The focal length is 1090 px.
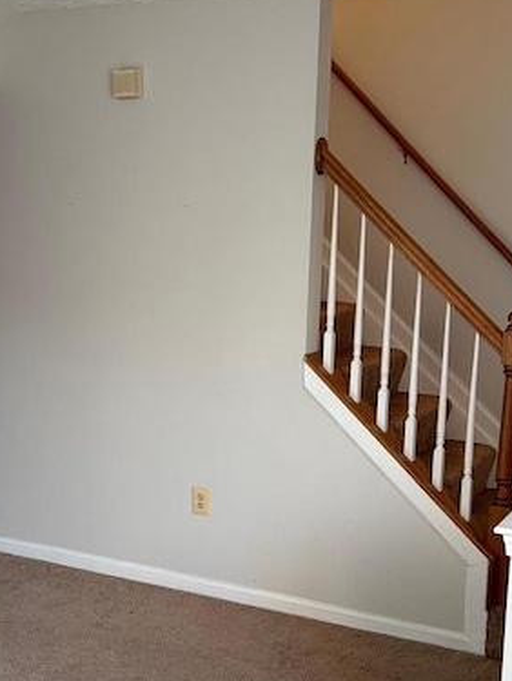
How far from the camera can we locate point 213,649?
365cm

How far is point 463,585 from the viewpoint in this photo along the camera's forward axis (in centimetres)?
371

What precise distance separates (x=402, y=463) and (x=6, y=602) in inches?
62.4

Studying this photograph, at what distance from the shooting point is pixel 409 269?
4.80m

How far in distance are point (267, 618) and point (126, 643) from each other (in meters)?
0.57

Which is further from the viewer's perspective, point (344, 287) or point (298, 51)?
point (344, 287)

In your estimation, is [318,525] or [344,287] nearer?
[318,525]

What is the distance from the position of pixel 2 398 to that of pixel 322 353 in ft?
4.76

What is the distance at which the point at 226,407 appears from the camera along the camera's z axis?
4080mm

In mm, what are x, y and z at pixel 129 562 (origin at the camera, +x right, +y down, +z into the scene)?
(-512, 901, 4353)

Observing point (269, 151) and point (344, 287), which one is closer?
point (269, 151)

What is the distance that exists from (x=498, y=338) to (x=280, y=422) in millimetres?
851

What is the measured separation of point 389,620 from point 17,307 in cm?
194

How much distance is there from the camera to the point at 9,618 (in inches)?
153

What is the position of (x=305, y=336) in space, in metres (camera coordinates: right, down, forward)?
(0.17, -0.01, 3.90)

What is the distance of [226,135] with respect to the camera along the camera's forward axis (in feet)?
13.1

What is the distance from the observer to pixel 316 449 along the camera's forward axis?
12.8 ft

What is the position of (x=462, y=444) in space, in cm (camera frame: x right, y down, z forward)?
(79, 41, 426)

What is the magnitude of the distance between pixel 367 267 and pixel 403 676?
1.89 meters

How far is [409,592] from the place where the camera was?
380cm

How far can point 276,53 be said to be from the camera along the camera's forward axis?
12.6 ft
